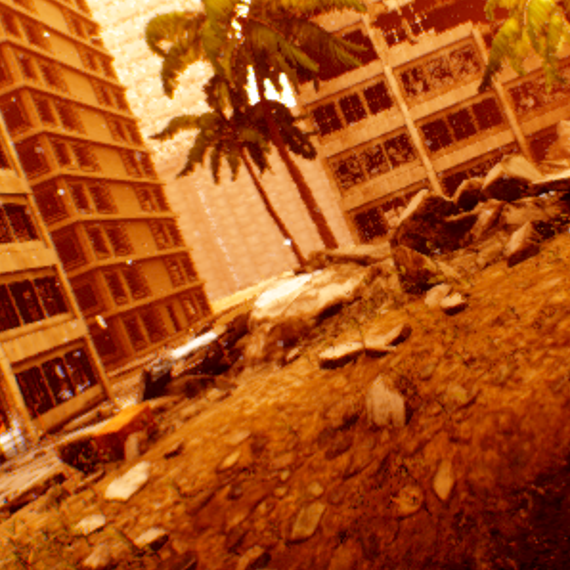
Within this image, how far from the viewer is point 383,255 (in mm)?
11691

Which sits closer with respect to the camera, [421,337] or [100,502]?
[421,337]

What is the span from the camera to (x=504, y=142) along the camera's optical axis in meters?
29.7

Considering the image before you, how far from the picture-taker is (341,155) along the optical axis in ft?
104

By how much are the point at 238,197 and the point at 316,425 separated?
74.8 meters

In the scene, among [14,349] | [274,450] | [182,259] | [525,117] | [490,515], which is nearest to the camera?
[490,515]

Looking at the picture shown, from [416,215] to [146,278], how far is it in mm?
37359

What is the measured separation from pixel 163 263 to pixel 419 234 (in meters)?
42.3

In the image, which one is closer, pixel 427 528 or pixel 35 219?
pixel 427 528

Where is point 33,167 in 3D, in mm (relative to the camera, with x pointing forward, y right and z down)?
(46594, -17263, -8643)

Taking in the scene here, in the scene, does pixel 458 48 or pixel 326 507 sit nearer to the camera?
pixel 326 507

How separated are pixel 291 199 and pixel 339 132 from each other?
46.4 meters

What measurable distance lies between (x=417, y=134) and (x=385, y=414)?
90.3ft

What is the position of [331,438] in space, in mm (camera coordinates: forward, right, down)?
(5541, 450, 1305)

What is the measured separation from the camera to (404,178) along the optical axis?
102ft

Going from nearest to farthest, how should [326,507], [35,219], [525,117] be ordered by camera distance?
[326,507] < [35,219] < [525,117]

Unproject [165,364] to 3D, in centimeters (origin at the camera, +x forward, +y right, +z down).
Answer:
(1049, -178, 118)

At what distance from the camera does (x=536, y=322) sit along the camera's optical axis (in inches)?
201

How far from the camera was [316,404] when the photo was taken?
6121mm

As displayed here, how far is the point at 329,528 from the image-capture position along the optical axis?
4699mm

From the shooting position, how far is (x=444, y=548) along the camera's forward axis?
3.98 meters

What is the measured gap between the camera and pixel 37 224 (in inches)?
1033

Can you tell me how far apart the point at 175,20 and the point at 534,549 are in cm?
1943
